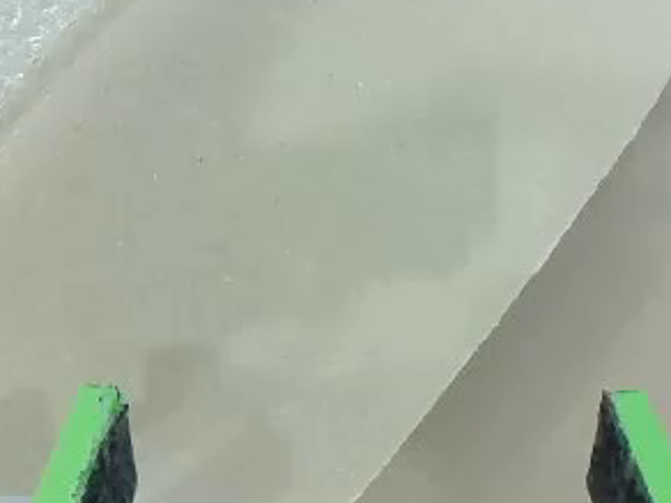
(1) What is the distance between the camera and the surface at (228, 412) (cm)? Format: JSON
Solution: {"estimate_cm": 18.2}
(2) nearer the camera? the surface at (263, 178) or the surface at (366, 384)
Format: JSON
Solution: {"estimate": "surface at (263, 178)"}
(3) closest to cam between the surface at (515, 426) and the surface at (639, 426)? Format: JSON
Solution: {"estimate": "surface at (639, 426)"}
(4) Find the depth of the surface at (460, 449). I need it in cm. Format: JSON
Solution: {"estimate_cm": 25.0}
